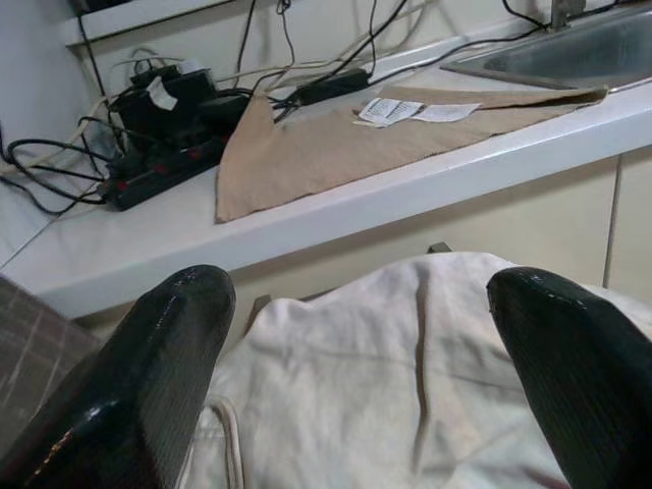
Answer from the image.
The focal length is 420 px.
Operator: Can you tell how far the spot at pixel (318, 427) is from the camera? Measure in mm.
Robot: Estimated at 288 mm.
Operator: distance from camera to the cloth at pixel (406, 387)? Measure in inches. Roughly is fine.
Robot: Close to 11 in.
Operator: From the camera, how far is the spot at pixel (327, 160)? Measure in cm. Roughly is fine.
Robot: The camera is 46 cm from the spot at pixel (327, 160).
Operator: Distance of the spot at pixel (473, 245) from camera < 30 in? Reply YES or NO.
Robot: YES
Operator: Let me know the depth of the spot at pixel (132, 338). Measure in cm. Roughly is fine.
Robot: Approximately 7 cm.
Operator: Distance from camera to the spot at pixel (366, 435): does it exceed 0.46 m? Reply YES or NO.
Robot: NO
